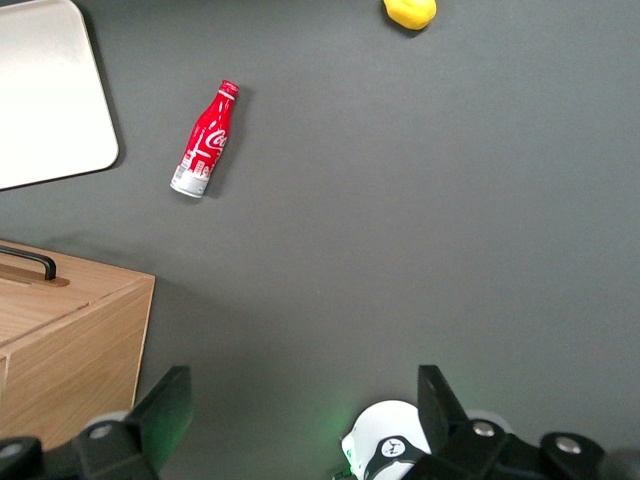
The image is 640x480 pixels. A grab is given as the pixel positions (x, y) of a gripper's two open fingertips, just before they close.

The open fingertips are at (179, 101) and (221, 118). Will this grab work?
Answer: No

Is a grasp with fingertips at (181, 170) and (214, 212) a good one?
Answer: No

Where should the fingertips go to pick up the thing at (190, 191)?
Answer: [[189, 130], [230, 147]]

